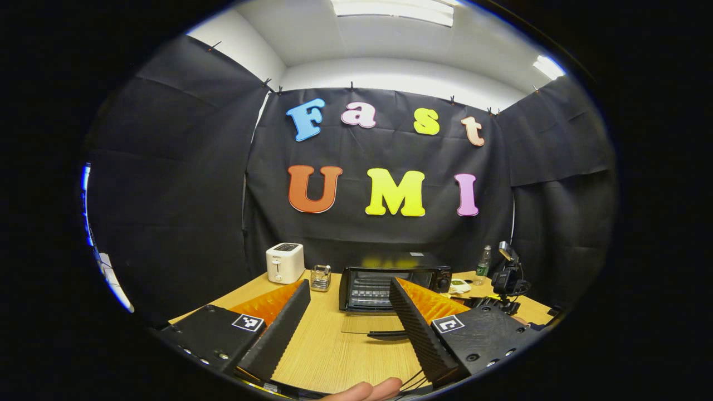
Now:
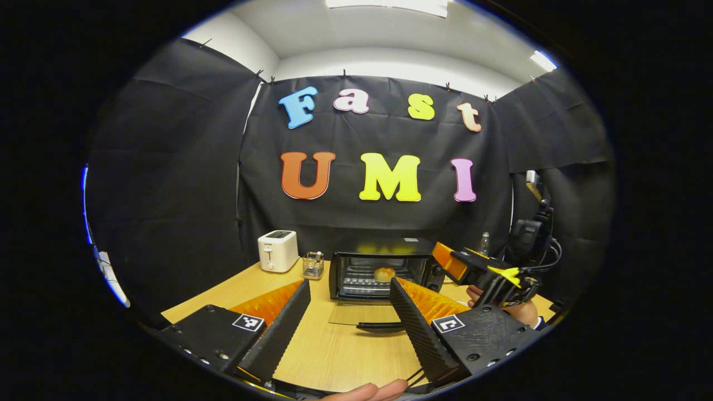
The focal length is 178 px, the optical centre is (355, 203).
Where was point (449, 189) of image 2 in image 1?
[453, 204]
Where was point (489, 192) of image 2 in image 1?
[491, 207]
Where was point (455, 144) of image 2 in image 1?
[459, 159]
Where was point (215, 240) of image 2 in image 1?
[220, 250]
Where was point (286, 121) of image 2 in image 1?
[293, 133]
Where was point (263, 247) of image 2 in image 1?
[272, 259]
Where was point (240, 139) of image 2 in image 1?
[248, 150]
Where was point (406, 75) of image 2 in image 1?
[412, 88]
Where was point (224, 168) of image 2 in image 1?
[231, 178]
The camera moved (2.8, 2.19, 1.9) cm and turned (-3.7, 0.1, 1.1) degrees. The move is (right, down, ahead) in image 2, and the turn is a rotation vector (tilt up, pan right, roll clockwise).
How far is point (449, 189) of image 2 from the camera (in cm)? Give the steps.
Match in image 1: (453, 204)
Lens distortion: too large to triangulate
Depth by eye ≈ 84.4 cm
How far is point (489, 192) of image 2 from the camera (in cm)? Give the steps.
Match in image 1: (491, 207)
Lens distortion: too large to triangulate
Depth by eye ≈ 80.0 cm
